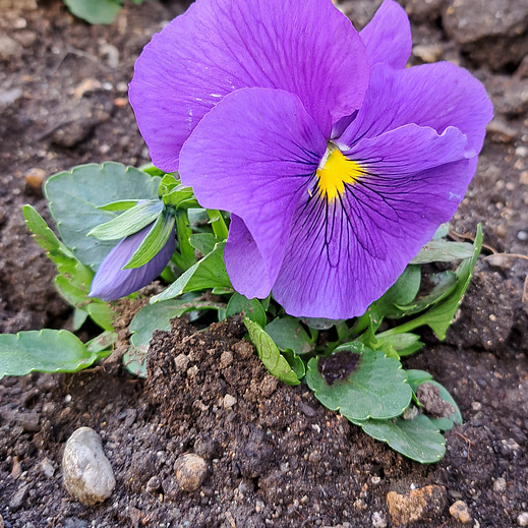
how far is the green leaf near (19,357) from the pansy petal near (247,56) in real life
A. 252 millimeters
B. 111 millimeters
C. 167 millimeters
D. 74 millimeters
D
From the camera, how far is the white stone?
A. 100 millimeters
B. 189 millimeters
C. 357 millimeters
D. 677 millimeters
B
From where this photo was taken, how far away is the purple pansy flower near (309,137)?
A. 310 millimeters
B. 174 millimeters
B
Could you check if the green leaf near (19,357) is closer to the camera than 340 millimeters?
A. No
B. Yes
B
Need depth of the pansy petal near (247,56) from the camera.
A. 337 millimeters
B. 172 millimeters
B
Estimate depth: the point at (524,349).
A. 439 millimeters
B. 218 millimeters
B
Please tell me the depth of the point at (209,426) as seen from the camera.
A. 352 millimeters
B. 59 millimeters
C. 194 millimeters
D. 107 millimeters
C
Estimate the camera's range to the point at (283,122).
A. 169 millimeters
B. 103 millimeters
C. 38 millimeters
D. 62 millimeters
A
